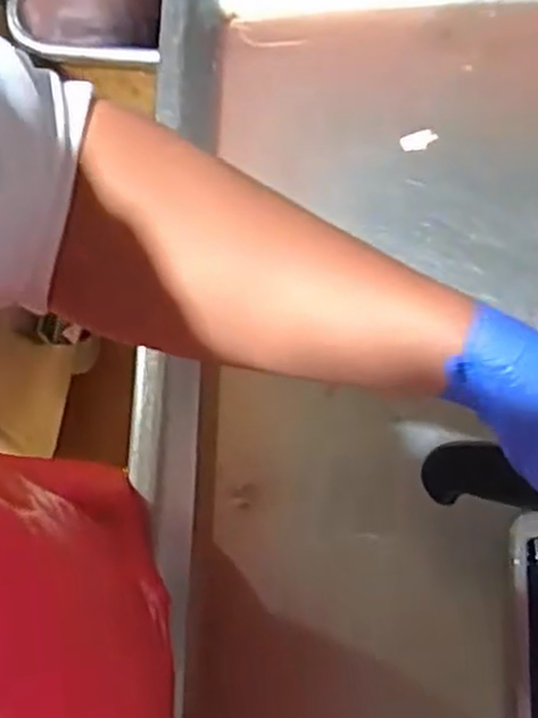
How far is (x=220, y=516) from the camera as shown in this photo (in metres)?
0.565

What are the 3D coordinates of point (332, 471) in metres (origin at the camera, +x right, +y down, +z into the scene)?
(0.057, 0.100, 0.682)

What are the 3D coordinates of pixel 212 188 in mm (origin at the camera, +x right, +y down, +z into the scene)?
(-21, -68, 344)

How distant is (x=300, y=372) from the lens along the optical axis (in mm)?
360

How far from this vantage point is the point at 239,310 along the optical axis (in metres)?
0.337

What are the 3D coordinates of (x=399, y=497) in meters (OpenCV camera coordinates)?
(0.114, 0.122, 0.667)

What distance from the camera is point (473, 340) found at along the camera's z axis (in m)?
0.321

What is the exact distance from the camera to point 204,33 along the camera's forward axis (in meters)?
0.714

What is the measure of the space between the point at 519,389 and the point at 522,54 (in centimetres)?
44.8

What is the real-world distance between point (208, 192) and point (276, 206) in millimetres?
29

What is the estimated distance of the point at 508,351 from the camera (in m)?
0.318

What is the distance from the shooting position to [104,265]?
0.344 metres

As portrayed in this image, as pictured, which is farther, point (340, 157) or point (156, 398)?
point (340, 157)

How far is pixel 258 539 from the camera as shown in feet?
1.843

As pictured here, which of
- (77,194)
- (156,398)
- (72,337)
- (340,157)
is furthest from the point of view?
(72,337)

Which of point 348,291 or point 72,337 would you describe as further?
point 72,337

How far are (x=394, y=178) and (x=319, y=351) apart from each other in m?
0.342

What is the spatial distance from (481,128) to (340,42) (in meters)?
0.142

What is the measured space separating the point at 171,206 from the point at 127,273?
33 mm

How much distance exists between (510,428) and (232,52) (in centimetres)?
48.8

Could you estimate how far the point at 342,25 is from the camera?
707mm

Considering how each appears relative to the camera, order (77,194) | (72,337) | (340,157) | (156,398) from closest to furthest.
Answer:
(77,194), (156,398), (340,157), (72,337)
